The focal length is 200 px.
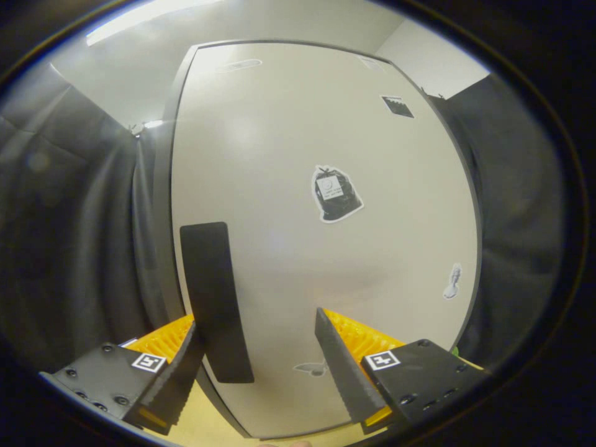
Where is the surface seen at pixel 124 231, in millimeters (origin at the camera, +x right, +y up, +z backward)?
(-690, -31, -599)

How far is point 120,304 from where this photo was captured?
18.24 inches

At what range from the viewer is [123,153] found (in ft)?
2.011

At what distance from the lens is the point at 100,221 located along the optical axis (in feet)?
1.525

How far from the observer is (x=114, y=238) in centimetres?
53.1

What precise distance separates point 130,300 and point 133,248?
255mm

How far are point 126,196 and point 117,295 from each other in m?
0.485

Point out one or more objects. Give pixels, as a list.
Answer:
- shoe cabinet door [300,186]
- small pale sticker [452,281]
- door handle [214,301]
- small dark square sticker [397,107]
- dark tied bag [336,194]

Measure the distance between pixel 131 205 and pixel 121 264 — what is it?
314mm

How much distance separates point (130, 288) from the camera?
1.794 feet

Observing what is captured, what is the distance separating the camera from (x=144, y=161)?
28.63 inches

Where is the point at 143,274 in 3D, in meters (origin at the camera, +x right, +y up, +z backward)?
(-0.622, -0.235, -0.628)

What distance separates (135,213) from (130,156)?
338 mm

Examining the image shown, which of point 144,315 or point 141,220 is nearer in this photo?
point 144,315

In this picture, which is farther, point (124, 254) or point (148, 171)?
point (148, 171)

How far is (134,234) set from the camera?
0.651 m

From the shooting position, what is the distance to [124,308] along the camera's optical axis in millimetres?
473
